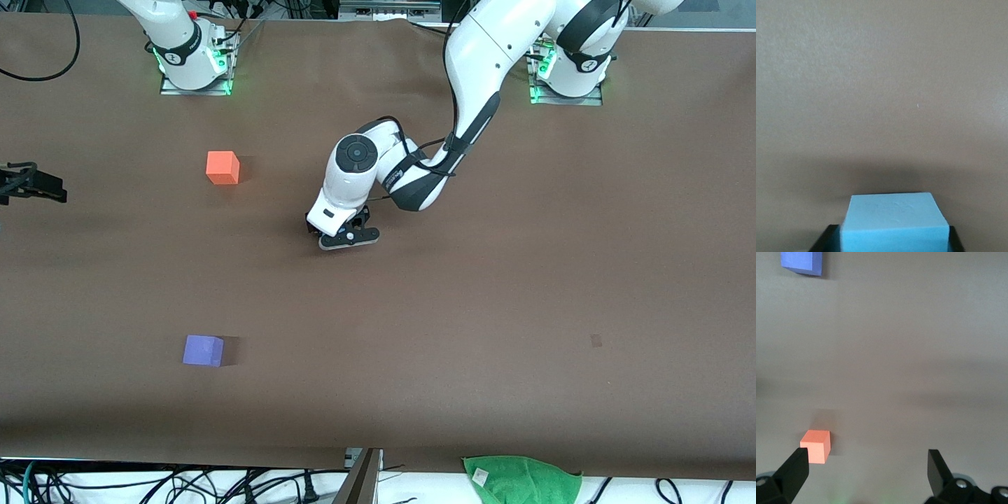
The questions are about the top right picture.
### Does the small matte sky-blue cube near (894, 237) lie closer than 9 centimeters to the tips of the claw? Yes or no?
Yes

